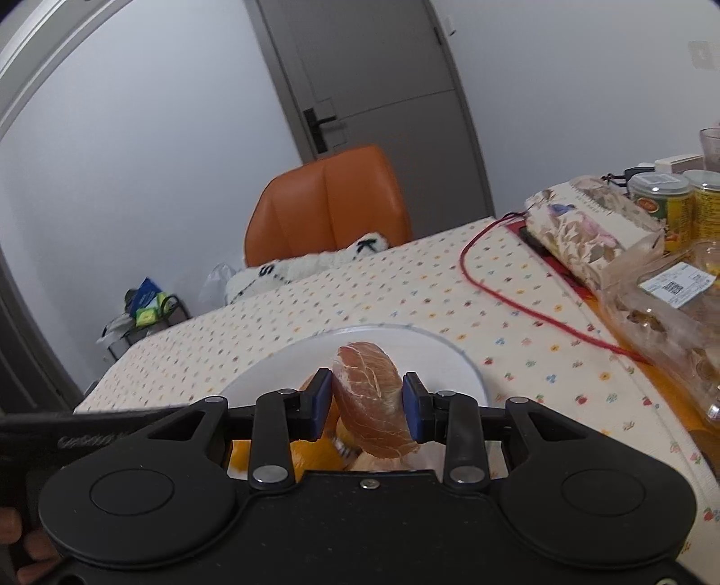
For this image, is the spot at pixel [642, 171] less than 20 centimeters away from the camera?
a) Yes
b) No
b
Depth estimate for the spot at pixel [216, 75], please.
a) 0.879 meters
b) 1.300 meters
b
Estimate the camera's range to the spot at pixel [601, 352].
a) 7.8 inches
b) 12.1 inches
a
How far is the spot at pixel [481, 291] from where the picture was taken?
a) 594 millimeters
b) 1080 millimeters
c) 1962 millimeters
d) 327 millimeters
d
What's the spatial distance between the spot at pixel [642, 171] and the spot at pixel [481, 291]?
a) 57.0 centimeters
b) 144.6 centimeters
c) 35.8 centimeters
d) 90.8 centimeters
c
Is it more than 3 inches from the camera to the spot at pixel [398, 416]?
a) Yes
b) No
a
